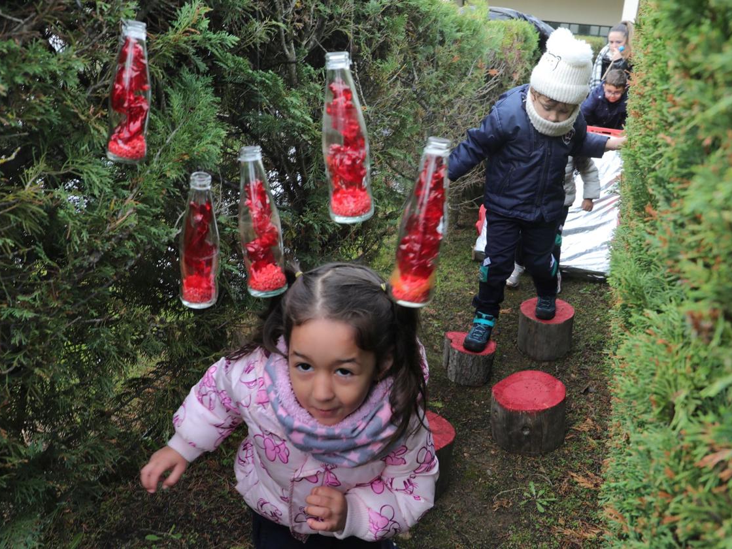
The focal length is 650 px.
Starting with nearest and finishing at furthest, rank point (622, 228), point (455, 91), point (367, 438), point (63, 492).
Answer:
point (367, 438)
point (63, 492)
point (622, 228)
point (455, 91)

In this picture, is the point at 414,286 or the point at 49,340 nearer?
the point at 414,286

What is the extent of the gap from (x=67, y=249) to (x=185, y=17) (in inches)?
36.0

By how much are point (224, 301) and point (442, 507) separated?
1.56 m

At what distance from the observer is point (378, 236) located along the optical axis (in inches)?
161

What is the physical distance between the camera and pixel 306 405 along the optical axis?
1.99 m

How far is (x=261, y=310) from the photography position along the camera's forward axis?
305cm

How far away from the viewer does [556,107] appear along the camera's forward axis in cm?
388

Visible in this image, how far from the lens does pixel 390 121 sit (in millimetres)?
3960

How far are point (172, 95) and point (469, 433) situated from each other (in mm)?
2675

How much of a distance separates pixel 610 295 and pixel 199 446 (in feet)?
12.8

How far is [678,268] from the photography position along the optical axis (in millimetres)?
1105

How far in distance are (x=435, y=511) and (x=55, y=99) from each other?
259 cm

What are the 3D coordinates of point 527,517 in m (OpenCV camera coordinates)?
(0.83, 1.24, 3.32)

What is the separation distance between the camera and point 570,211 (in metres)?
6.69

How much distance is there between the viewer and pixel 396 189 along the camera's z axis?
4.48m

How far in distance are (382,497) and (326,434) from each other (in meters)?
0.30

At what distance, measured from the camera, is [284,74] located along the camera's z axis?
316cm

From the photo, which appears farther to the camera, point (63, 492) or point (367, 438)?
point (63, 492)

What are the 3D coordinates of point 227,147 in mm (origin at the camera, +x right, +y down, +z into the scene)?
(-643, -591, 3037)

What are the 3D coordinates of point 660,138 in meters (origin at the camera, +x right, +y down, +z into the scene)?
(0.62, -0.28, 1.36)

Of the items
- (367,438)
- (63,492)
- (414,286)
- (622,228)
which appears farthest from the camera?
(622,228)

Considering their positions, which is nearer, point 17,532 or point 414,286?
point 414,286
